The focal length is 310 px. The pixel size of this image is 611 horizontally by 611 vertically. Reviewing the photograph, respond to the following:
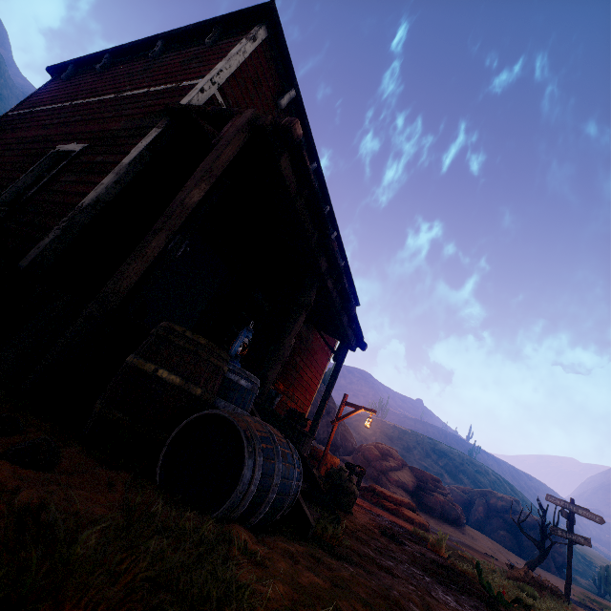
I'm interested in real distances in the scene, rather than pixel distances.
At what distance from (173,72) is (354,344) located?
23.4ft

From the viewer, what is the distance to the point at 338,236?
1031 cm

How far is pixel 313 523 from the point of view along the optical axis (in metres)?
2.62

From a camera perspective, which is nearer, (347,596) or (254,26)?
(347,596)

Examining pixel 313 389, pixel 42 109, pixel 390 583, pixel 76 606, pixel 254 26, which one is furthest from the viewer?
pixel 313 389

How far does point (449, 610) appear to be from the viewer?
8.29 ft

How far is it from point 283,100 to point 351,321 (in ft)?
16.9

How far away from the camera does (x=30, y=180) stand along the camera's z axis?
516cm

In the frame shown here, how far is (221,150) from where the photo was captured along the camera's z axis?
10.6 feet

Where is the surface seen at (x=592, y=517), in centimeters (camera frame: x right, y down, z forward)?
(1055, 781, 1123)

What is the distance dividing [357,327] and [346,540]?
501 centimetres

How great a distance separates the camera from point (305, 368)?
1081cm

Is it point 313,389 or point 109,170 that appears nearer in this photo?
point 109,170

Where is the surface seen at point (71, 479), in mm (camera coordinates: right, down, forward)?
(-1053, 783, 1373)

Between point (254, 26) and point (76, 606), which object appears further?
point (254, 26)

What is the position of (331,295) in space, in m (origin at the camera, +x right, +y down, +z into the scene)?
(0.53, -0.20, 6.11)

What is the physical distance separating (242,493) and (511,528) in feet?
145

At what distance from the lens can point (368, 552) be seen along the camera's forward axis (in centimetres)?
316

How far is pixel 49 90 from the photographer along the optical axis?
28.2ft

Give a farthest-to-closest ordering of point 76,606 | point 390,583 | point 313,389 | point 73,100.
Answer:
1. point 313,389
2. point 73,100
3. point 390,583
4. point 76,606

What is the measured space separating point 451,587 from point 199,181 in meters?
5.74

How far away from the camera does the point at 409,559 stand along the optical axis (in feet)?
14.1

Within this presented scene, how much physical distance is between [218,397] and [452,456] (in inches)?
2589
